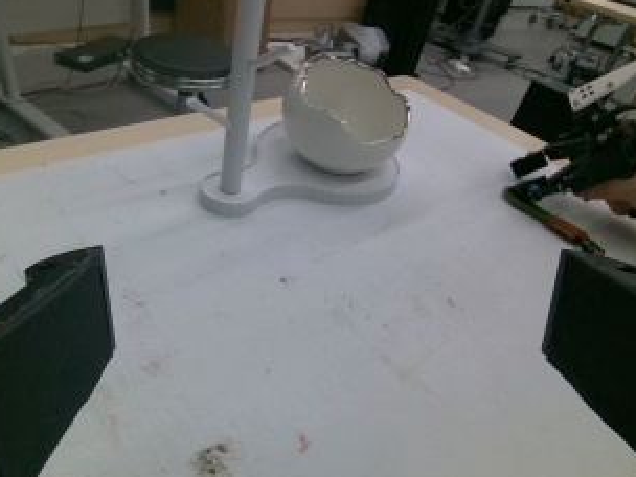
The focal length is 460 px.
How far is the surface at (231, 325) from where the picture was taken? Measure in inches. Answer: 13.0 inches.
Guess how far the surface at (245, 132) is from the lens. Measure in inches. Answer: 15.8 inches.
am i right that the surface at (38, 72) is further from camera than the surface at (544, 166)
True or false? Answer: True.
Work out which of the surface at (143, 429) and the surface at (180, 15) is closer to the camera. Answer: The surface at (143, 429).
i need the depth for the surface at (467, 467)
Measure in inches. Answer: 11.3 inches.
